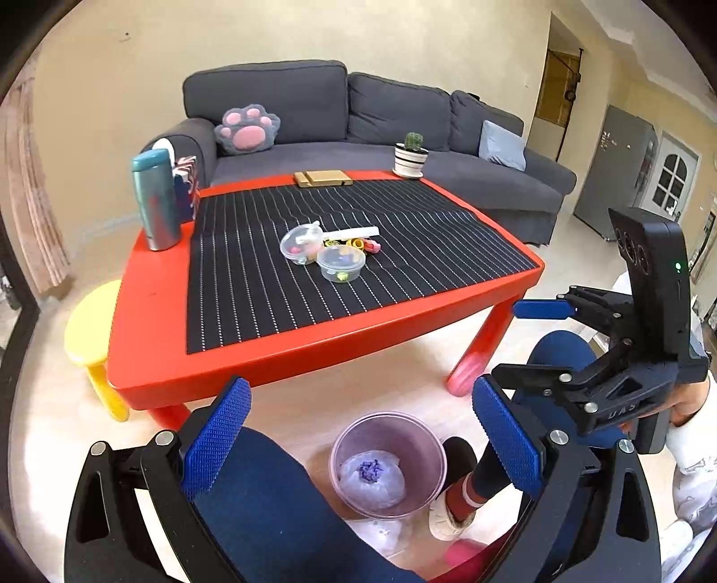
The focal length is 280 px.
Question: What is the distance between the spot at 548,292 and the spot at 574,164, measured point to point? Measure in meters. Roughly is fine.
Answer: 2.64

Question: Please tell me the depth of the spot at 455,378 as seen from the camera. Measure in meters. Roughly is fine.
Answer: 0.75

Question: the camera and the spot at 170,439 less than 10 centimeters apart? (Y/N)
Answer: Y.

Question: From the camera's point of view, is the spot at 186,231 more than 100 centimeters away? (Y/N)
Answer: N.

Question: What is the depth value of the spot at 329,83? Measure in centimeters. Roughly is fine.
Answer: 99

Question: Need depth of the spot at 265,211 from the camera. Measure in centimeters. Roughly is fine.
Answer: 47

